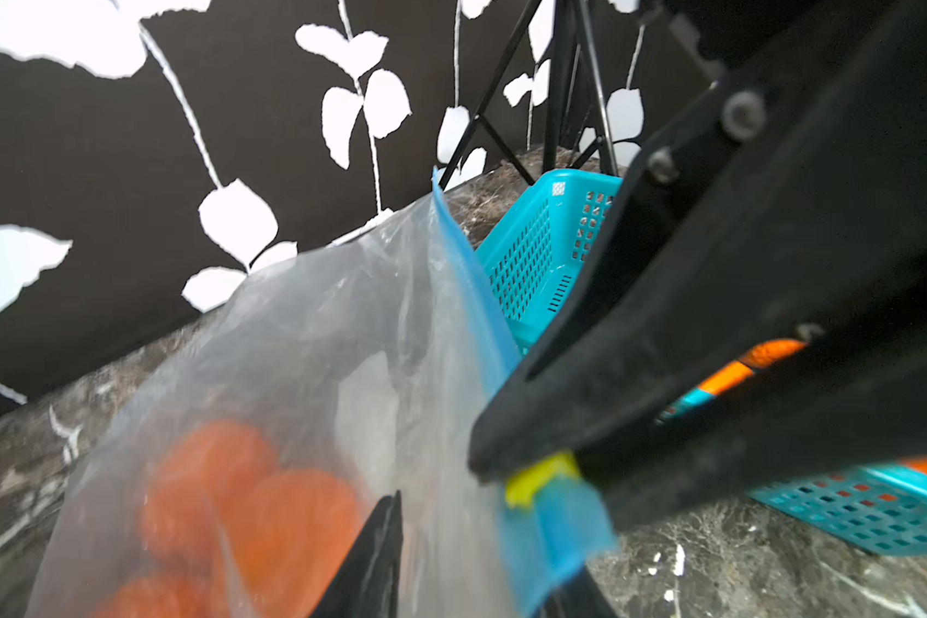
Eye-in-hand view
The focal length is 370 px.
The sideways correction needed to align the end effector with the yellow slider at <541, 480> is 0.5 in to the right.
